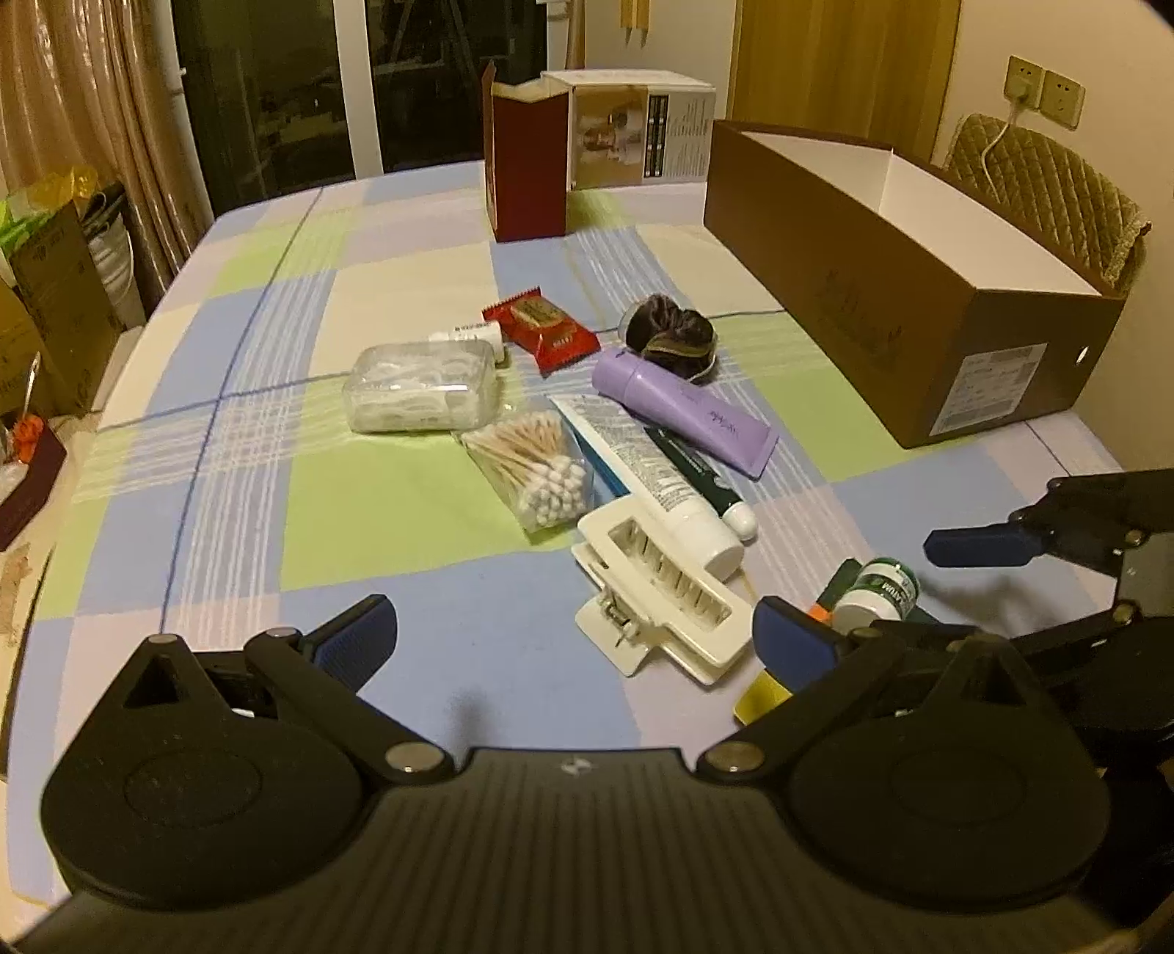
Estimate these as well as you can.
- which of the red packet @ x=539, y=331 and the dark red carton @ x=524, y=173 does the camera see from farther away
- the dark red carton
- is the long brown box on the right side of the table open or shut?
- It's open at the top, with the white inside showing.
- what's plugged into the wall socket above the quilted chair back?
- A plug with a pale cable hanging down is in the left socket.
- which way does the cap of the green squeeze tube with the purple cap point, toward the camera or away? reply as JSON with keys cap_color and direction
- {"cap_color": "white, not purple", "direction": "toward the camera"}
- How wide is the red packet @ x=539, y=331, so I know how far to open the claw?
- 3.6 cm
